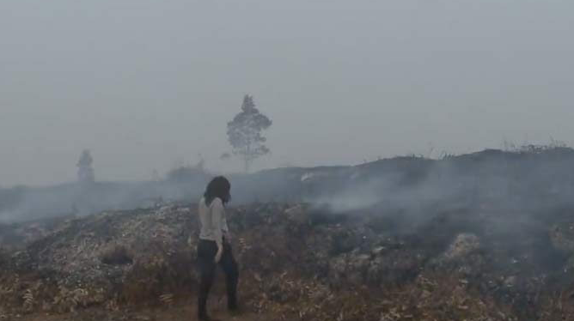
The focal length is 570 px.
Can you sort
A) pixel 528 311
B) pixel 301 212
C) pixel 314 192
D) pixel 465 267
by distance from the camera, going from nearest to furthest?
pixel 528 311 → pixel 465 267 → pixel 301 212 → pixel 314 192

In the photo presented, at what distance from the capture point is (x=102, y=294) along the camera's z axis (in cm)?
813

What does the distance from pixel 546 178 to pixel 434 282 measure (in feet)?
12.9

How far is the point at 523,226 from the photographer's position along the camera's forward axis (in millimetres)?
8104

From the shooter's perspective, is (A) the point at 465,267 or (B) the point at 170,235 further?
(B) the point at 170,235

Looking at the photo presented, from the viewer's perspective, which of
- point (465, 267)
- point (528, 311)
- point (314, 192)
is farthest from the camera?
point (314, 192)

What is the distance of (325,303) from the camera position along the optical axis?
7.00 metres

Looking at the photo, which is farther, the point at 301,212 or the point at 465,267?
the point at 301,212

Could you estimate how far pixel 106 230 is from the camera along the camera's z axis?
10658 millimetres

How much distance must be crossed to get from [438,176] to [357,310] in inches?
206

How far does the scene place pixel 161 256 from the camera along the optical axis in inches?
349

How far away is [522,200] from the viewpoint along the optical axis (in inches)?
363

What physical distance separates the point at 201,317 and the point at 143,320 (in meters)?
0.88

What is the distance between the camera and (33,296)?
8329 millimetres

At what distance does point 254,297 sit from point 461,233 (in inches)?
125

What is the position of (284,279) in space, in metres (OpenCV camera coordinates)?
(-0.03, 1.68, 7.96)

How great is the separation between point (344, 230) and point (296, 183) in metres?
4.94

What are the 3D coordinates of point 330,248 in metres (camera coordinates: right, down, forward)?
(0.67, 1.37, 8.77)

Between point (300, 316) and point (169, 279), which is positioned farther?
point (169, 279)

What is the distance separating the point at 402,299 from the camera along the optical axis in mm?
6783

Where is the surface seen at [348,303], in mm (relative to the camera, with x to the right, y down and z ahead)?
(744, 1733, 6807)

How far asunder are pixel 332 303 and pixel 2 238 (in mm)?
8376

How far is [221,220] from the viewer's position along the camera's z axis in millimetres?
7109
